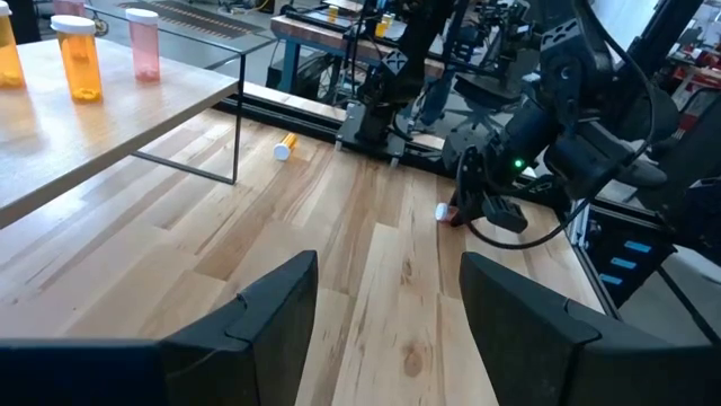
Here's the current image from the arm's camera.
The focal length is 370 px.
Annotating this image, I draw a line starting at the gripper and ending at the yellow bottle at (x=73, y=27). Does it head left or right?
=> left
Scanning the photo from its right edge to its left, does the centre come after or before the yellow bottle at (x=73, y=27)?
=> before
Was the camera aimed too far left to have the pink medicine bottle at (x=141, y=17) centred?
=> no
